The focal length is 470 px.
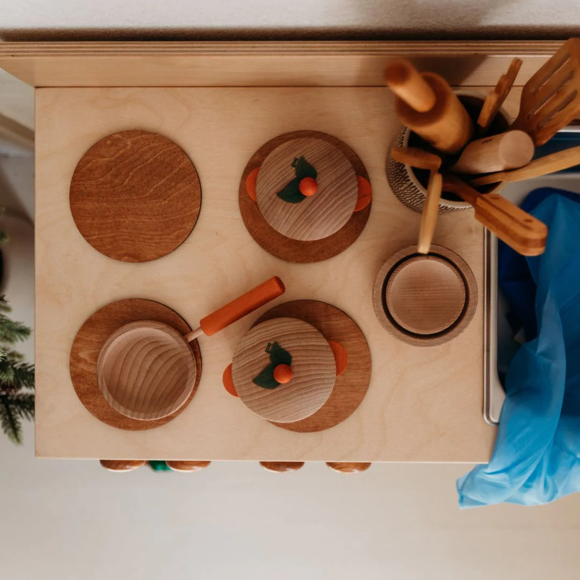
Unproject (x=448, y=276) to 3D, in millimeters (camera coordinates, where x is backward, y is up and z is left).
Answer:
(-609, 18, -203)

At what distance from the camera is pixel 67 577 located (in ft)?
4.33

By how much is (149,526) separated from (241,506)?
0.26 metres

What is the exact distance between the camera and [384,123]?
65 centimetres

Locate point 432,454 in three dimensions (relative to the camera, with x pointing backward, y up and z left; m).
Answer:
(-0.65, -0.23, -0.20)

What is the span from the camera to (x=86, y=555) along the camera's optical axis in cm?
132

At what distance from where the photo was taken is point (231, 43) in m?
0.57

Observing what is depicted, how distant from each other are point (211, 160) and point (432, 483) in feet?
3.46

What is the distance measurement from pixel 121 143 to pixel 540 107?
1.70 feet

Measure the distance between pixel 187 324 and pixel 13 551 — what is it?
1.14m

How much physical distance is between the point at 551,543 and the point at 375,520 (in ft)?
1.54

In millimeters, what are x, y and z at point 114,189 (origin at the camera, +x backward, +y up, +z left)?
(-657, 139, 243)

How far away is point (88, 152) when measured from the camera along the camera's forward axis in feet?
2.16

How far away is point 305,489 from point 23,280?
95 centimetres

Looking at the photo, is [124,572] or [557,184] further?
[124,572]

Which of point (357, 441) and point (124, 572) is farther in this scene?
point (124, 572)

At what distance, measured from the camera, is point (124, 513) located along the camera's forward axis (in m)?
1.31

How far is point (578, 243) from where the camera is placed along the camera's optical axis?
70 cm

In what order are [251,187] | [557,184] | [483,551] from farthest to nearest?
1. [483,551]
2. [557,184]
3. [251,187]

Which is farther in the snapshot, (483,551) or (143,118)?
(483,551)

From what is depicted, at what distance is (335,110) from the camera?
65cm

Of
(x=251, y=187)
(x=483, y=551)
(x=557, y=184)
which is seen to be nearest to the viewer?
(x=251, y=187)

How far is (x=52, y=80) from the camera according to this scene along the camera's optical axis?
2.12 feet
